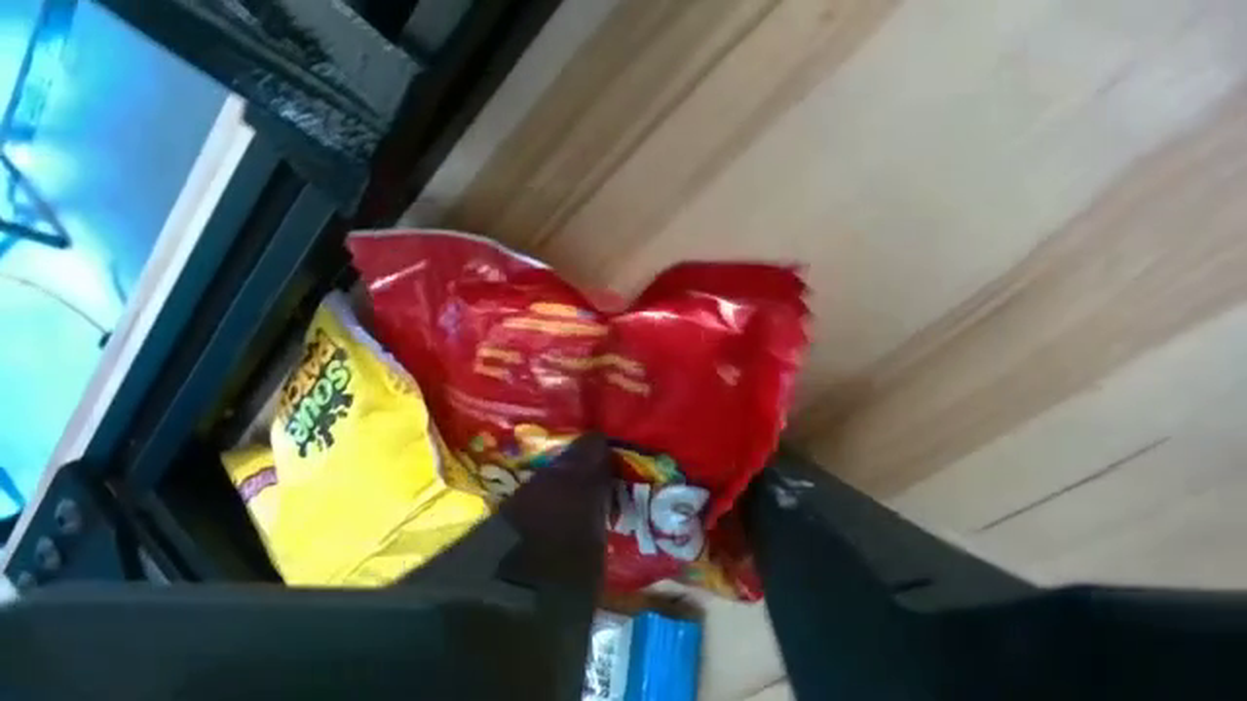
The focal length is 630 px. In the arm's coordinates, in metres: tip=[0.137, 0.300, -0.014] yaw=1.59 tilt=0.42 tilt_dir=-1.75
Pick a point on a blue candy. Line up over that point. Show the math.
Blue candy: pixel (643, 653)
Spot straight below the gripper: (685, 465)
Gap right in the image ≈ -0.005 m
Gap up in the image ≈ -0.034 m
Image right, in the arm's axes = (cos(yaw), sin(yaw)) = (cos(1.59), sin(1.59)) = (-0.019, 1.000)
Image up, in the arm's axes = (-sin(yaw), cos(yaw)) = (-1.000, -0.019)
Move = gap right × image right + gap up × image up = -0.005 × (-0.019, 1.000) + (-0.034) × (-1.000, -0.019) = (0.034, -0.004) m
Target = tip + move = (0.137, 0.300) + (0.034, -0.004) = (0.171, 0.296) m
Distance to move = √(0.034² + (-0.004)²) = 0.034 m
Lined up before moving (within 0.02 m)? 0.034 ≥ 0.02, so no
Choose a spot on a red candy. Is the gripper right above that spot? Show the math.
Red candy: pixel (583, 380)
Spot straight below the gripper: (685, 465)
Gap right in the image ≈ -0.012 m
Gap up in the image ≈ 0.019 m
Image right, in the arm's axes = (cos(yaw), sin(yaw)) = (cos(1.59), sin(1.59)) = (-0.019, 1.000)
Image up, in the arm's axes = (-sin(yaw), cos(yaw)) = (-1.000, -0.019)
Move = gap right × image right + gap up × image up = -0.012 × (-0.019, 1.000) + 0.019 × (-1.000, -0.019) = (-0.019, -0.012) m
Target = tip + move = (0.137, 0.300) + (-0.019, -0.012) = (0.118, 0.288) m
Distance to move = √((-0.019)² + (-0.012)²) = 0.022 m
Lined up (within 0.02 m)? 0.022 ≥ 0.02, so no
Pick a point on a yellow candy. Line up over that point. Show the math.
Yellow candy: pixel (343, 458)
Spot straight below the gripper: (685, 465)
Gap right in the image ≈ -0.057 m
Gap up in the image ≈ 0.001 m
Image right, in the arm's axes = (cos(yaw), sin(yaw)) = (cos(1.59), sin(1.59)) = (-0.019, 1.000)
Image up, in the arm's axes = (-sin(yaw), cos(yaw)) = (-1.000, -0.019)
Move = gap right × image right + gap up × image up = -0.057 × (-0.019, 1.000) + 0.001 × (-1.000, -0.019) = (0.000, -0.057) m
Target = tip + move = (0.137, 0.300) + (0.000, -0.057) = (0.137, 0.243) m
Distance to move = √(0.000² + (-0.057)²) = 0.057 m
Lined up before moving (within 0.02 m)? 0.057 ≥ 0.02, so no
